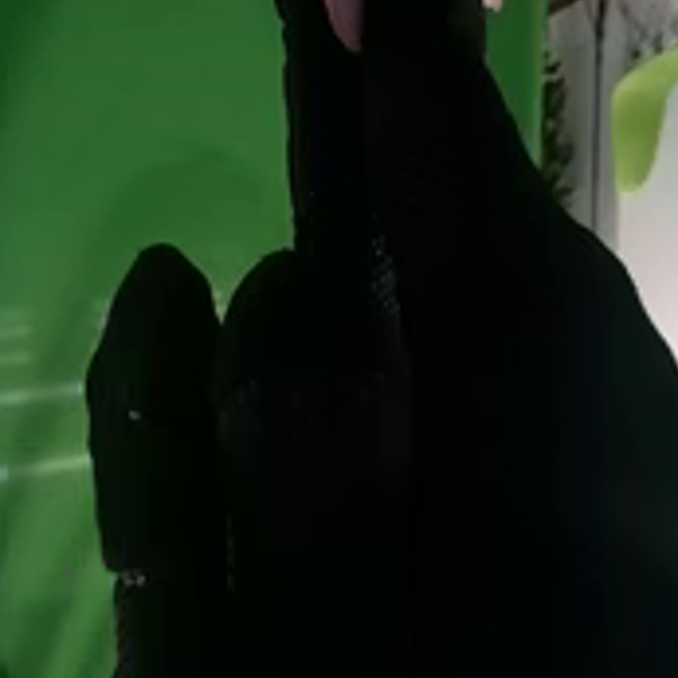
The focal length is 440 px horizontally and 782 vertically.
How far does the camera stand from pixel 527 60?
1245 mm

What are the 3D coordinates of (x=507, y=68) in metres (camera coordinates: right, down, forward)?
(0.470, -0.426, 1.236)

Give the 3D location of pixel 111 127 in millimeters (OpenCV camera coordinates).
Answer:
(-193, -101, 365)

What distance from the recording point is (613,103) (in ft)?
7.994

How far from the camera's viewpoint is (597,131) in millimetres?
2525

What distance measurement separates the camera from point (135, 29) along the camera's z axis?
350 mm

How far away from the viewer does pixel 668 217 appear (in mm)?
2525

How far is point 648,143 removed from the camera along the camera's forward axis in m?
2.466

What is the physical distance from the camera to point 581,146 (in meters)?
2.625

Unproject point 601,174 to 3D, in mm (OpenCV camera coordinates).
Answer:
(1508, -535, 2563)

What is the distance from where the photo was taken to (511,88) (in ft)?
4.089

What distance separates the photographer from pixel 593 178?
259.9 centimetres
